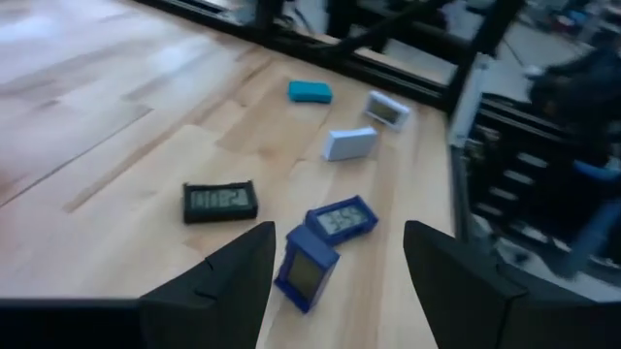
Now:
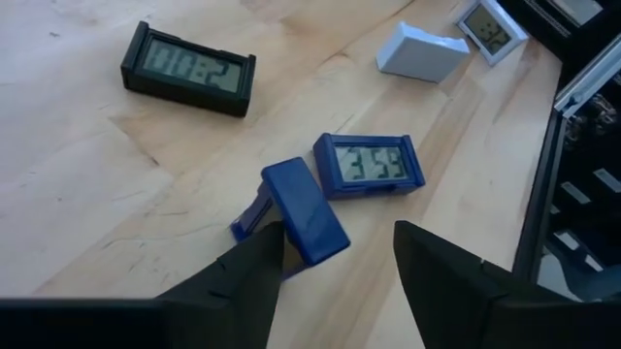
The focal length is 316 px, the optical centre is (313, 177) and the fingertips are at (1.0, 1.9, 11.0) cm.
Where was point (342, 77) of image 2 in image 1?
[305, 173]
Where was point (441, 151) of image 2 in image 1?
[384, 197]
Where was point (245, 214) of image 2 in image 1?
[281, 268]
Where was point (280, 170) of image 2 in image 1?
[295, 233]
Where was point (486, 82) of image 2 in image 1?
[398, 143]
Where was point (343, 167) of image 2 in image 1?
[325, 226]
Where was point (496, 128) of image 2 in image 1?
[415, 170]
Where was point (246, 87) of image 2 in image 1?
[253, 199]
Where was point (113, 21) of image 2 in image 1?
[163, 188]
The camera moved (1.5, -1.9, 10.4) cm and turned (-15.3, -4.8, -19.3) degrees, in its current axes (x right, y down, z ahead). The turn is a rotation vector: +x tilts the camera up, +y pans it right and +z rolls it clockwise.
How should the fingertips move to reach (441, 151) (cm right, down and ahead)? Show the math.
Match in image 1: (384, 197)
Lens distortion: small
With the camera's turn undone = (384, 197) rotated by (15.3, 4.8, 19.3) degrees = (416, 141)
Shift in x = 416 - 441 = -25 px
Pixels from centre = 416 - 313 = 103 px
Depth = (focal length * move right - pixels from centre * move ahead) / shift = (316 * 1.5 - 103 * 10.4) / (-25) = (474 - 1071.2) / (-25) = -597.2 / (-25) = 23.9 cm
Right of the camera ≈ 9.8 cm
Down from the camera ≈ -2.0 cm
Offset = (right, down, depth) - fingertips = (9.8, -2.0, 23.9) - (1.0, 1.9, 11.0) = (8.8, -3.9, 12.9) cm
Would closing now pinch that exact spot? no
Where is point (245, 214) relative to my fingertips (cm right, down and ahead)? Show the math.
Match in image 1: (281, 268)
Lens distortion: small
With the camera's turn undone = (281, 268) rotated by (15.3, 4.8, 19.3) degrees = (295, 172)
Shift in x = 295 - 245 = 50 px
Pixels from centre = 295 - 313 = -18 px
Depth = (focal length * move right - pixels from centre * move ahead) / shift = (316 * 1.5 - (-18) * 10.4) / 50 = (474 - (-187.2)) / 50 = 661.2 / 50 = 13.2 cm
Right of the camera = (x - centre x) * depth / focal length = (245 - 313) * 13.2 / 316 = -2.8 cm
Down from the camera = (y - centre y) * depth / focal length = (214 - 177) * 13.2 / 316 = 1.5 cm
Offset = (right, down, depth) - fingertips = (-2.8, 1.5, 13.2) - (1.0, 1.9, 11.0) = (-3.8, -0.4, 2.2) cm
Would closing now pinch that exact spot? no
